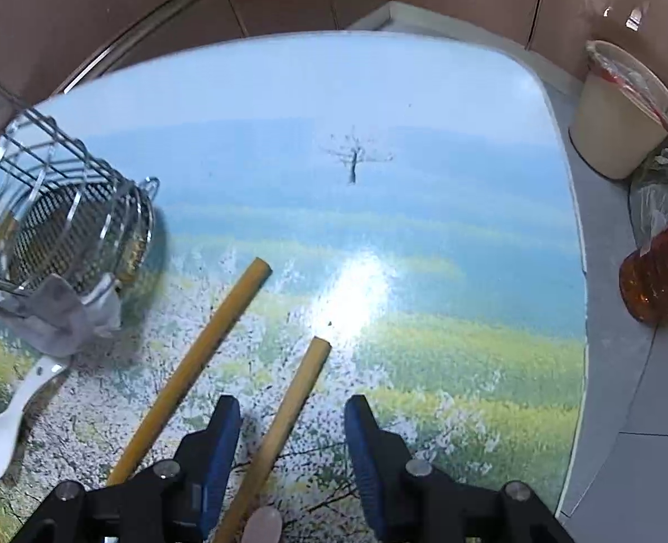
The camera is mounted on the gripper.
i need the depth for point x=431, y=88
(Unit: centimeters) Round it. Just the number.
18
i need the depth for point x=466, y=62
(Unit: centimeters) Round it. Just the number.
19
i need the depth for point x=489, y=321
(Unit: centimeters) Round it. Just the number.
13
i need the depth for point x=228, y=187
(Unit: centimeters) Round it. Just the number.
17
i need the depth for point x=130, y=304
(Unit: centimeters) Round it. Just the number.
15
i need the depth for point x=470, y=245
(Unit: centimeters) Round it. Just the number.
14
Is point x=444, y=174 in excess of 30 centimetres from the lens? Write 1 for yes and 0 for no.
0
